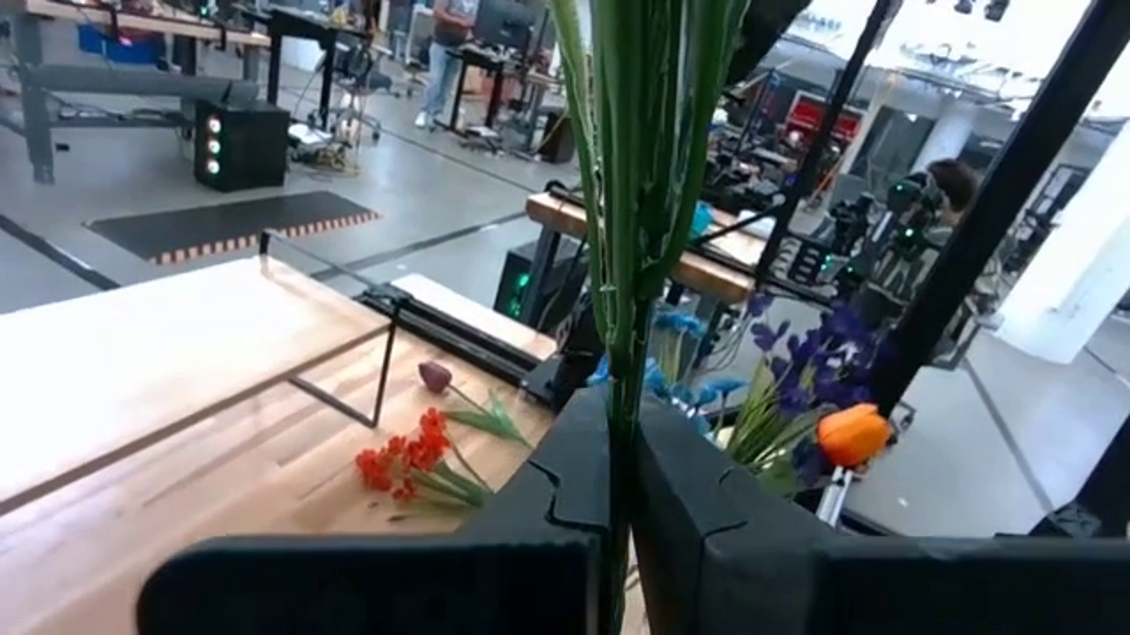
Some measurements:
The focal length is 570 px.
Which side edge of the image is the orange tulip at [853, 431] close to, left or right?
right
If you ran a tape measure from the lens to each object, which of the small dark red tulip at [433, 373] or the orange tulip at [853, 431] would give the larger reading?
the small dark red tulip
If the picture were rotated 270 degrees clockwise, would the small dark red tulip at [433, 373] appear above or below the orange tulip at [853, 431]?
below
